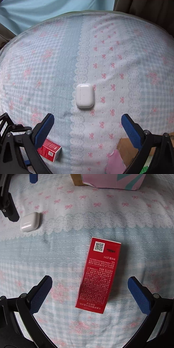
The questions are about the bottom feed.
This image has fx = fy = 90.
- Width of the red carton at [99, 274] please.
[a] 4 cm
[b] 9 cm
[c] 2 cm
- a
